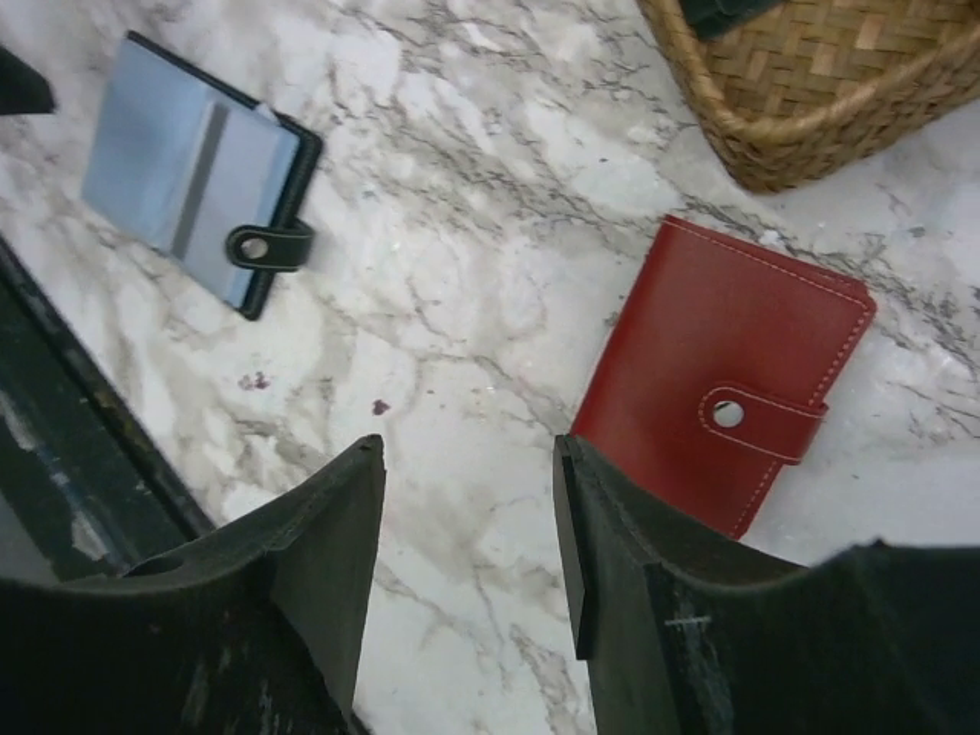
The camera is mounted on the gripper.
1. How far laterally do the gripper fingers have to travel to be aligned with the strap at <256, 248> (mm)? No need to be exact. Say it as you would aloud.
left: one hundred three millimetres
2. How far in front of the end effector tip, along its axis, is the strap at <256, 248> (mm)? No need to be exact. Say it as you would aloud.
one hundred forty millimetres
